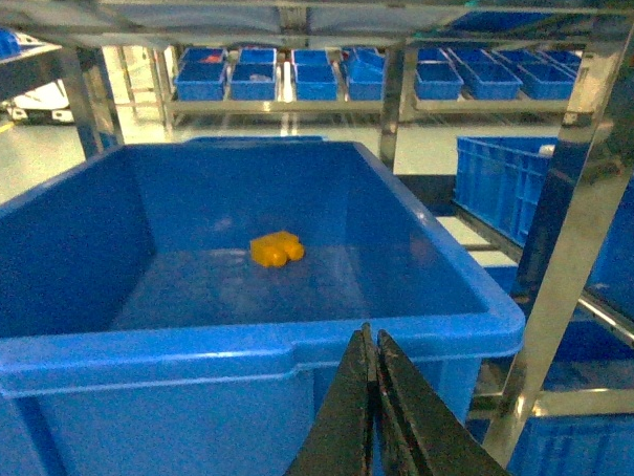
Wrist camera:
1. The surface at (437, 261) and the surface at (24, 86): how much farther off is the second one?
18.4 inches
2. How distant is the surface at (437, 261) from the yellow block at (277, 249)?
14.1 inches
3. distance from camera to the yellow block at (277, 249)?
24.1 inches
4. How far back from the lens is the surface at (378, 408)?
3.7 inches
5. how far the surface at (160, 249) from the surface at (259, 16)
14.4 inches
6. From where this photo was taken, how far away is the surface at (160, 249)?
26.2 inches
